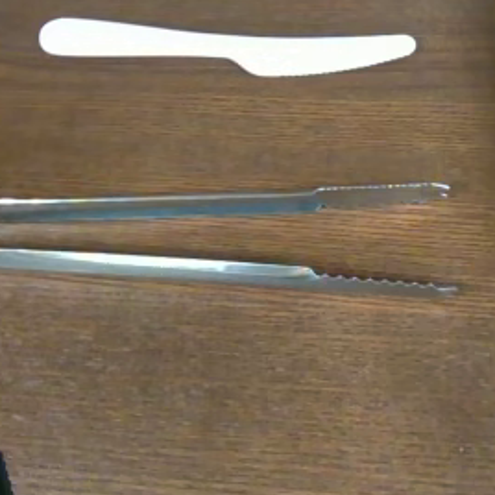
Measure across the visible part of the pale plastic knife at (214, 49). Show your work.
Actual span: about 17.0 cm
Endpoints: (39, 40), (393, 59)
Apparent span = sqrt((393 - 39)^2 + (59 - 40)^2) = 355 px
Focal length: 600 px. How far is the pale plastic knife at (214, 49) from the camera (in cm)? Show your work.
Depth = focal length * actual span / apparent span = 600 * 17.0 / 355 = 28.7 cm
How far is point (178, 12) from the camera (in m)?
0.286
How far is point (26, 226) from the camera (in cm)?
24.0
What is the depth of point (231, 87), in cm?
26.2
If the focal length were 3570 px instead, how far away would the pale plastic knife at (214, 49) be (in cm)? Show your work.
Depth = focal length * actual span / apparent span = 3570 * 17.0 / 355 = 171.0 cm
